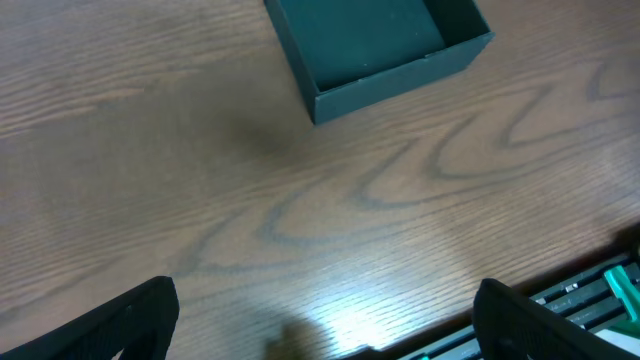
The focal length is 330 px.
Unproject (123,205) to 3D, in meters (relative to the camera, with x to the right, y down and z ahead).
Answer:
(-0.226, 0.028, 0.365)

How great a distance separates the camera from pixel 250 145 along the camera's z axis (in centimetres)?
38.2

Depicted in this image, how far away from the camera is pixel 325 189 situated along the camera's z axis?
0.375 m

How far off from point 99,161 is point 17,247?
12.4 cm

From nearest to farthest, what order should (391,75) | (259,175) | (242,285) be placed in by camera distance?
(391,75), (242,285), (259,175)

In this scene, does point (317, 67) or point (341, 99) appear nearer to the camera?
point (341, 99)

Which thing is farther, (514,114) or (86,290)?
(514,114)

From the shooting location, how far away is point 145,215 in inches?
14.34

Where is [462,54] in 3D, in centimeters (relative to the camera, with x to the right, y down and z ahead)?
(15.2, -13.8, 35.2)

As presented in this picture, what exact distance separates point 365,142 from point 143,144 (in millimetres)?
261

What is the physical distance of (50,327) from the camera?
1.114 feet

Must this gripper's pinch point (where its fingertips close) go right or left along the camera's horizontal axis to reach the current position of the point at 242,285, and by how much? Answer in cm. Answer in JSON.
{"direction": "left", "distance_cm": 8.6}

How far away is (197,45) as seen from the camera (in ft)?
1.328

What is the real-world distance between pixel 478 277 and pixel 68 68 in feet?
1.793

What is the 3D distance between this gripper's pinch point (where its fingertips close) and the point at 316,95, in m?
0.246

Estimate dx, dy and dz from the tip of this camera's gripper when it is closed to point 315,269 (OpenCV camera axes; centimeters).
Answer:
(-0.7, 6.3, 26.2)

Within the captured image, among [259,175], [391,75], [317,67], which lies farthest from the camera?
[317,67]

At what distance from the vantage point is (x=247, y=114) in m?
0.389

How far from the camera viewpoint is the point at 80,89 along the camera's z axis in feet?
1.280

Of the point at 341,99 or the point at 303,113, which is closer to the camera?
the point at 341,99

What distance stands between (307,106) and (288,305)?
229mm

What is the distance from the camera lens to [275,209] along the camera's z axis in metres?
0.369

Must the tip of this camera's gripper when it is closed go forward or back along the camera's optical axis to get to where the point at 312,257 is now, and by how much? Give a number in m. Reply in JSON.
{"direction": "forward", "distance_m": 0.265}

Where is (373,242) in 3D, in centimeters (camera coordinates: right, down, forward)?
(5.7, 6.9, 36.5)

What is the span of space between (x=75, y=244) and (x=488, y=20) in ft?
1.869

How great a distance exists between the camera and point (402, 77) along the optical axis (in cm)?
34.7

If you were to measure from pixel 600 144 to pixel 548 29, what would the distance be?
0.534 ft
